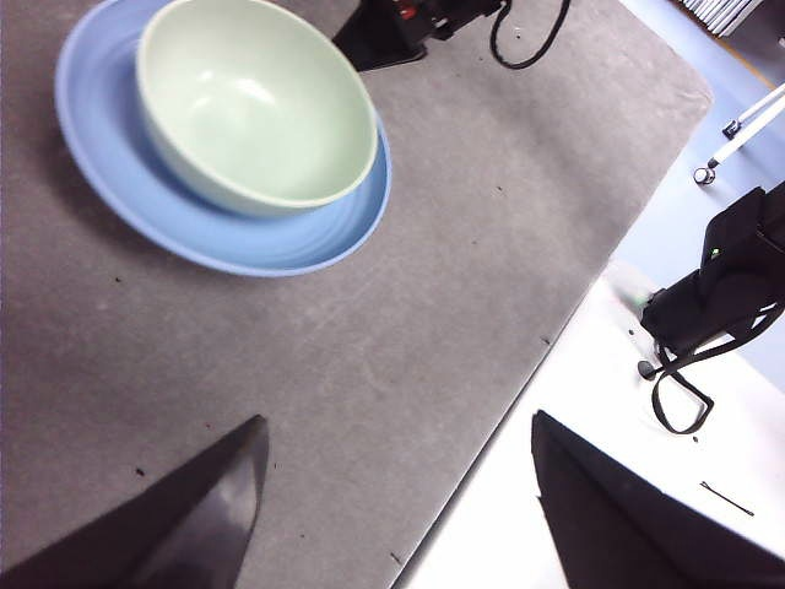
Prompt: Tell me how much farther the gripper must advance to line up with the plate @ [294, 233]. Use centimetres. Tell me briefly.
Response: Looks like 29.7 centimeters.

Prompt: Tell me how much farther the gripper must advance to line up with the black clamp @ [724, 295]. Use centimetres. Tell me briefly.
Response: Looks like 31.9 centimeters.

Prompt: Tell me how much farther the gripper must advance to line up with the bowl @ [252, 104]. Use centimetres. Tell me briefly.
Response: Looks like 36.2 centimeters.

